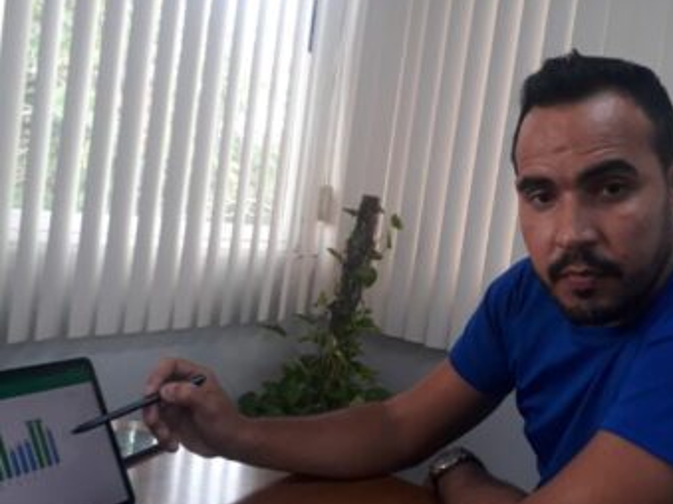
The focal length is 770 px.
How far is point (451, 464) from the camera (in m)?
0.909
